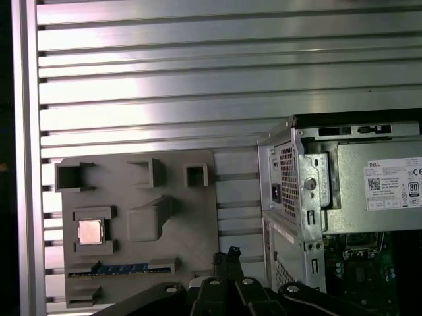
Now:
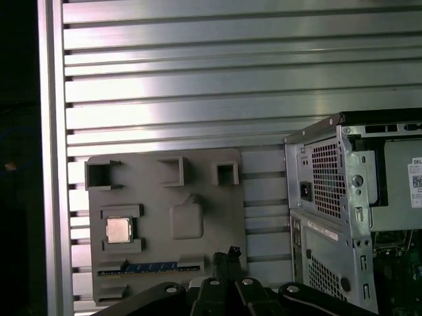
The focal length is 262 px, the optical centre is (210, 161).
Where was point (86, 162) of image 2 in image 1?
[56, 164]
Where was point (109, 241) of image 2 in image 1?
[81, 242]
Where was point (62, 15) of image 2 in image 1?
[36, 16]
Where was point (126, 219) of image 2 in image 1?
[98, 221]
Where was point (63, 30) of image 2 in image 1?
[37, 32]
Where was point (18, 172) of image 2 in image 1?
[9, 173]
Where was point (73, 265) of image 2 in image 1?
[46, 267]
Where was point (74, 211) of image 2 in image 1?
[48, 213]
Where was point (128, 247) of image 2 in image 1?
[100, 248]
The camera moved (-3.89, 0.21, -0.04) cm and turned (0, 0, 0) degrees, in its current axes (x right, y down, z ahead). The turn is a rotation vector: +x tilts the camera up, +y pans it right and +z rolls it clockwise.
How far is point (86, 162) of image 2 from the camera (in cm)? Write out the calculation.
In image 1: (56, 164)
Lens distortion: small
With the camera's turn undone = (56, 164) rotated by (0, 0, 0) degrees = (56, 164)
Parallax in x = 56 - 86 = -30 px
Pixels from centre = 56 - 210 = -154 px
Depth = (focal length * move right - pixels from centre * move ahead) / parallax = (262 * (-3.89) - (-154) * (-0.04)) / (-30) = (-1019.18 - 6.16) / (-30) = -1025.34 / (-30) = 34.2 cm
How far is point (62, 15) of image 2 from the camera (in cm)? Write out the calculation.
In image 1: (36, 16)
Lens distortion: small
With the camera's turn undone = (36, 16) rotated by (0, 0, 0) degrees = (36, 16)
Parallax in x = 36 - 62 = -26 px
Pixels from centre = 36 - 210 = -174 px
Depth = (focal length * move right - pixels from centre * move ahead) / parallax = (262 * (-3.89) - (-174) * (-0.04)) / (-26) = (-1019.18 - 6.96) / (-26) = -1026.14 / (-26) = 39.5 cm
